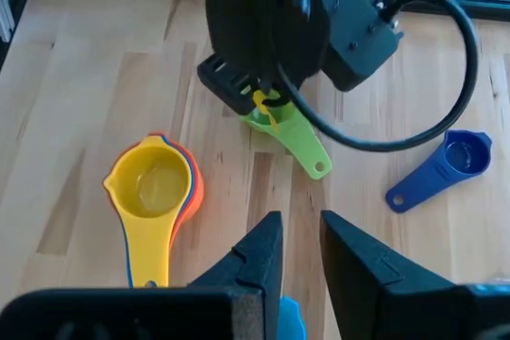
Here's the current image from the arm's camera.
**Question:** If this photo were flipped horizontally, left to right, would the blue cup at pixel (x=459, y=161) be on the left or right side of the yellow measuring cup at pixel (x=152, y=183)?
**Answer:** left

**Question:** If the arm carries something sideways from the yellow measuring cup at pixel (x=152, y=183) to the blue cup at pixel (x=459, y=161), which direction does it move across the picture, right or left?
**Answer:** right

